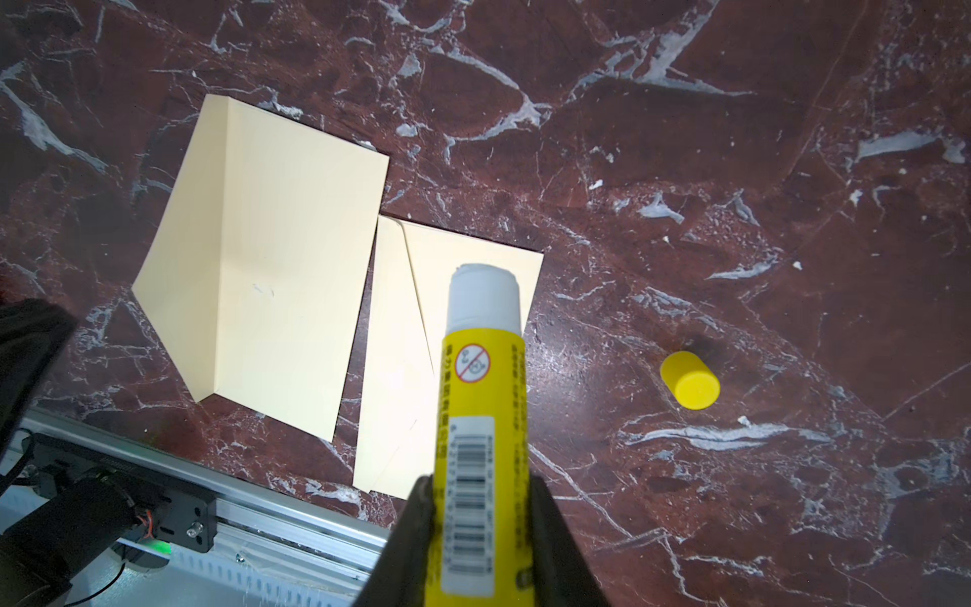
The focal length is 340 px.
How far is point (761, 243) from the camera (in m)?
0.198
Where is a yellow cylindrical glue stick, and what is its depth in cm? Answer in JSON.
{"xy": [480, 551], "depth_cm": 7.0}
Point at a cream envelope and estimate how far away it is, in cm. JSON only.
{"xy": [420, 254], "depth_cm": 22.9}
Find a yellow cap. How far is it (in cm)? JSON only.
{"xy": [689, 378], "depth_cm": 20.3}
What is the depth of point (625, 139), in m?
0.193
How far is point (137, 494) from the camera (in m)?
0.326
